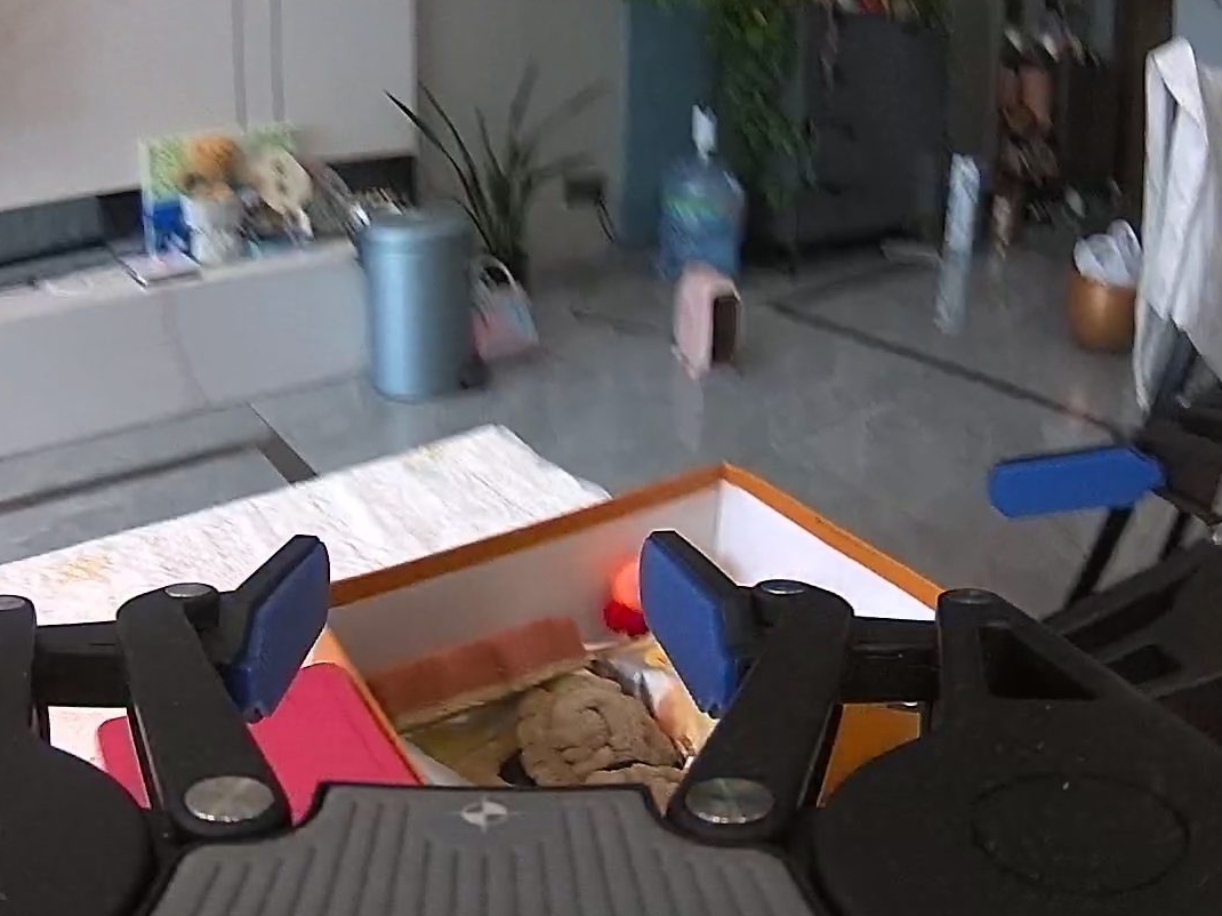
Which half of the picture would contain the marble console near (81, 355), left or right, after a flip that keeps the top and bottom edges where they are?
right
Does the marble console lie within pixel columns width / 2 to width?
no
